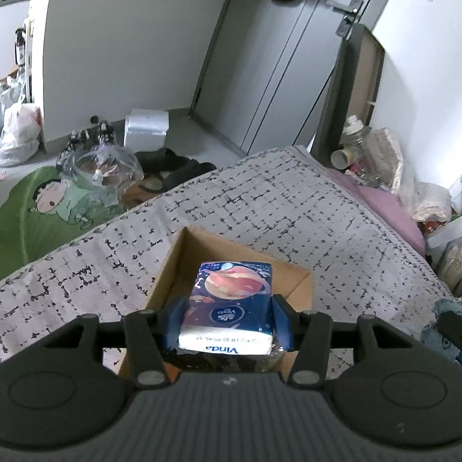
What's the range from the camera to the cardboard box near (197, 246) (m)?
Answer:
Approximately 0.29 meters.
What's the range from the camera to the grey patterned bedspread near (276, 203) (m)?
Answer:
Approximately 0.48 meters.
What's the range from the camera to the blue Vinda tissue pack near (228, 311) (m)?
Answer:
Approximately 0.13 meters.
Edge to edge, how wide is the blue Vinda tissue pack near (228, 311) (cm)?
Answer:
Probably around 4 centimeters.
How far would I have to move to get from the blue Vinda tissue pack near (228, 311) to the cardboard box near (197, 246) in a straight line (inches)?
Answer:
That's roughly 7 inches.
